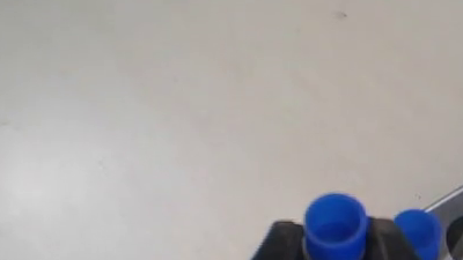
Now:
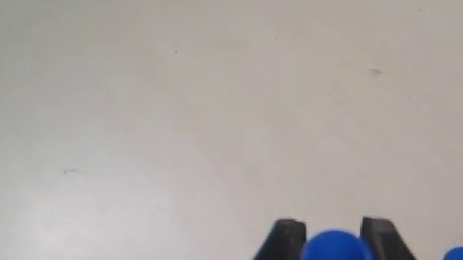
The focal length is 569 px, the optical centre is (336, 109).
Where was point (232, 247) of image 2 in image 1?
[179, 205]
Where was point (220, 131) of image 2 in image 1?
[169, 79]
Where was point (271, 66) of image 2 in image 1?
[226, 9]
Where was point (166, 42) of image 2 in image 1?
out of view
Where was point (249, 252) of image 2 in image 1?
[198, 210]
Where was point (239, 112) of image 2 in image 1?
[190, 59]
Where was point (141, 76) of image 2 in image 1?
[82, 20]
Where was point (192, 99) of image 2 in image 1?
[138, 45]
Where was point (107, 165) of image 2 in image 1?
[41, 118]
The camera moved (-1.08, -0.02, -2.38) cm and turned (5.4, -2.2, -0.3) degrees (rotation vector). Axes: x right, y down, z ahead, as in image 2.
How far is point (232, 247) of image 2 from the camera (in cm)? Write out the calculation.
Same point in image 1: (179, 205)
Lens distortion: small
With the camera's turn undone = (179, 205) rotated by (-5.4, 2.2, 0.3) degrees = (199, 259)
Shift in x = 199 - 232 = -33 px
Pixels from centre = 199 - 336 = -137 px
Depth = (focal length · move right - pixels from centre · move ahead) / shift = (569 · (-1.08) - (-137) · (-2.38)) / (-33) = (-614.52 - 326.06) / (-33) = -940.58 / (-33) = 28.5 cm
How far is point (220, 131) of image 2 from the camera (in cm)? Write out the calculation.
Same point in image 1: (169, 79)
Lens distortion: small
With the camera's turn undone = (169, 79) rotated by (-5.4, 2.2, 0.3) degrees = (193, 132)
Shift in x = 193 - 220 = -27 px
Pixels from centre = 193 - 336 = -143 px
Depth = (focal length · move right - pixels from centre · move ahead) / shift = (569 · (-1.08) - (-143) · (-2.38)) / (-27) = (-614.52 - 340.34) / (-27) = -954.86 / (-27) = 35.4 cm
